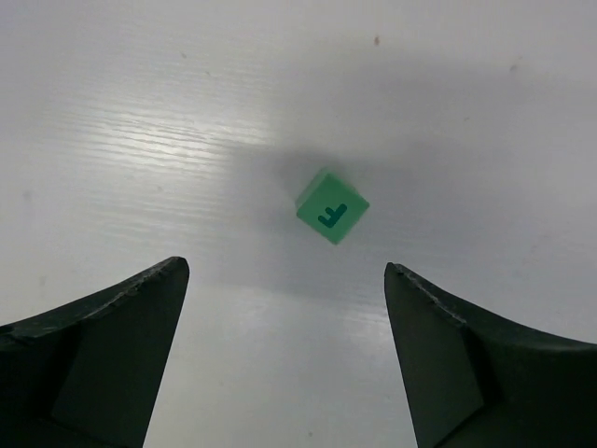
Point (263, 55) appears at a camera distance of 204 millimetres.
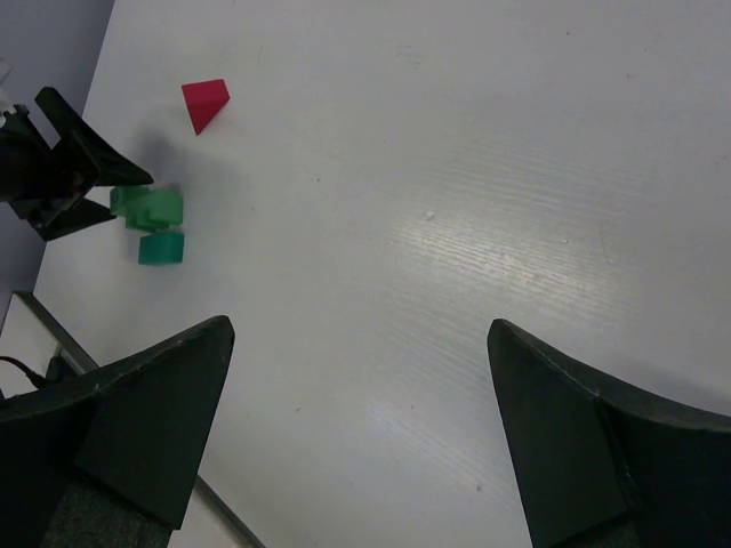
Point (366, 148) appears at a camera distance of 335 millimetres.
